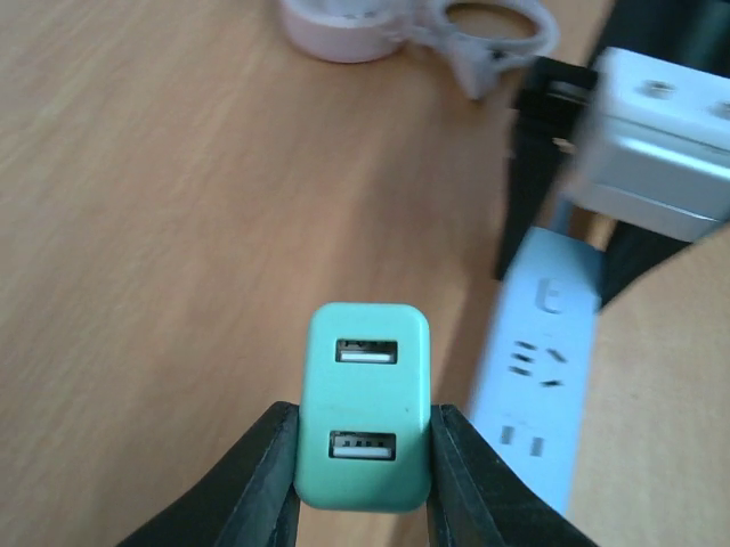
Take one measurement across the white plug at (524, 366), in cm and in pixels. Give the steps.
Real size: about 4.7 cm
Edge pixels: (482, 359), (587, 377)
Size in the image = sqrt((587 - 482)^2 + (377 - 359)^2) = 107 px
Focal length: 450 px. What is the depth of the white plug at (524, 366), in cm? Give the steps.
Distance = focal length * real size / size in the image = 450 * 4.7 / 107 = 19.8 cm
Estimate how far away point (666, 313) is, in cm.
24.3
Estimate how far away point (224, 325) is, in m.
0.23
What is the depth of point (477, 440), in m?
0.07
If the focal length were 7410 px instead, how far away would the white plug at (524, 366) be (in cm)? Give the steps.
Distance = focal length * real size / size in the image = 7410 * 4.7 / 107 = 325.5 cm
